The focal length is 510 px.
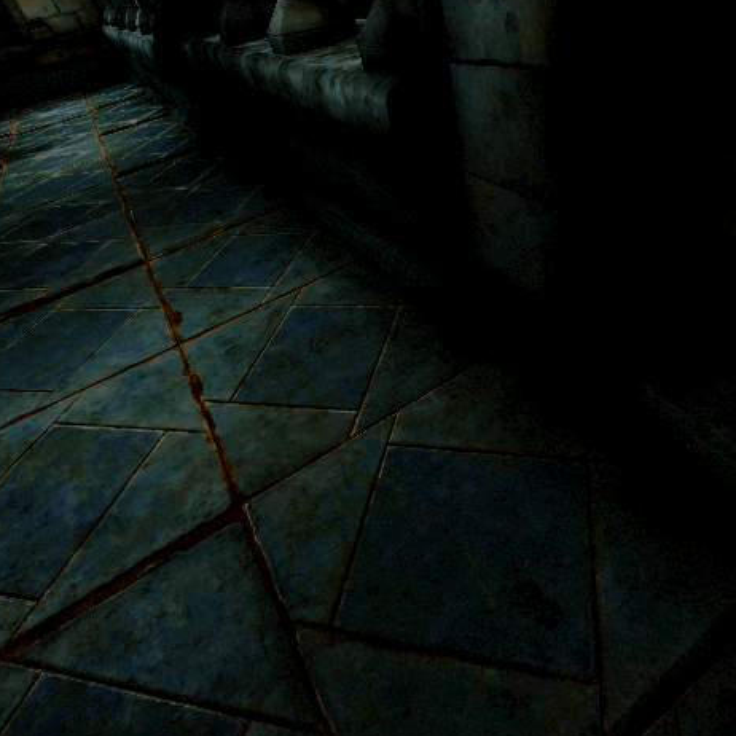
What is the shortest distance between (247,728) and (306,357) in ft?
3.69

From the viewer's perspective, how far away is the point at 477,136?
1.35 meters

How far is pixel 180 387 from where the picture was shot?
2035 millimetres

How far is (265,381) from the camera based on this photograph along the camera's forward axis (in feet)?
6.36

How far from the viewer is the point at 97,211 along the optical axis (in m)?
3.83

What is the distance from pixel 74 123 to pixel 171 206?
4758 millimetres

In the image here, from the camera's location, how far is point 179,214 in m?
3.34

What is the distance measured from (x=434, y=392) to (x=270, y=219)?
1870 mm

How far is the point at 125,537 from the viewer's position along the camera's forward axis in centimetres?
159

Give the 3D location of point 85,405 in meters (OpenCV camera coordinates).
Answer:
(-1.07, 0.12, 2.10)

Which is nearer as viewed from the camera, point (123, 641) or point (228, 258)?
point (123, 641)

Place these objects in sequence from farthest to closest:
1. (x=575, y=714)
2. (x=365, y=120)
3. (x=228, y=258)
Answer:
1. (x=228, y=258)
2. (x=365, y=120)
3. (x=575, y=714)

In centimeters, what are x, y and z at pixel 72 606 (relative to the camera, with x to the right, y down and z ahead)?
(-75, 60, 147)

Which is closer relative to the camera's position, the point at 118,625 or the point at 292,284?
the point at 118,625

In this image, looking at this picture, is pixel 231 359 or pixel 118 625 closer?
pixel 118 625

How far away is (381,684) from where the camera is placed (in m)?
1.11

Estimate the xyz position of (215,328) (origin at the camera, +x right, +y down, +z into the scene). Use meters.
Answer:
(-0.65, -0.19, 2.28)

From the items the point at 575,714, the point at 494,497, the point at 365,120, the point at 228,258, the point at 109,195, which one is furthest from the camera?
the point at 109,195

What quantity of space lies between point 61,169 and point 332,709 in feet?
17.9

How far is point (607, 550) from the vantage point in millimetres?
1159

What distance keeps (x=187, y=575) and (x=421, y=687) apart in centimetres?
70

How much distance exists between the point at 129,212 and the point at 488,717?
3675mm

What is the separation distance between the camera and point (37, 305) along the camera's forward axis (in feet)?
9.33
